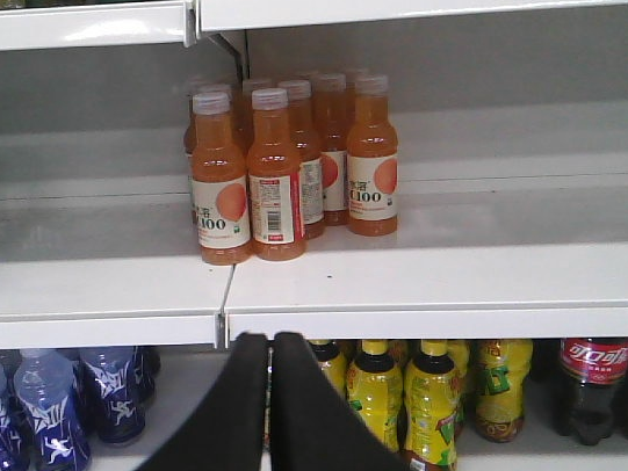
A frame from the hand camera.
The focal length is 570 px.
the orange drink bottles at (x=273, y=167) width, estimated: 0.059 metres.
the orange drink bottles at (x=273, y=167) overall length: 0.199 metres.
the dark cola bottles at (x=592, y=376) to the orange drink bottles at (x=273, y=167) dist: 0.482 metres.
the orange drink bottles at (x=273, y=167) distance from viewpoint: 0.640 metres.
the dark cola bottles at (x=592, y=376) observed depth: 0.724 metres.
